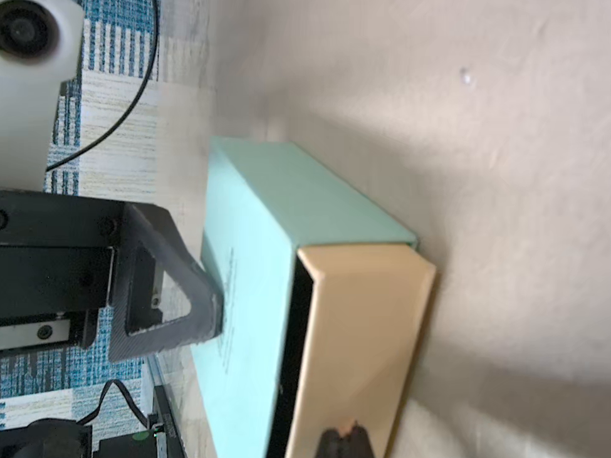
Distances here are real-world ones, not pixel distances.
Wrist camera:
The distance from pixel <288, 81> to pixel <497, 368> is six inches.
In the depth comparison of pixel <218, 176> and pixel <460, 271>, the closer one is pixel <460, 271>.
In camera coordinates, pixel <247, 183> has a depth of five inches.
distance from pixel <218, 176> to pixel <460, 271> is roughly four inches
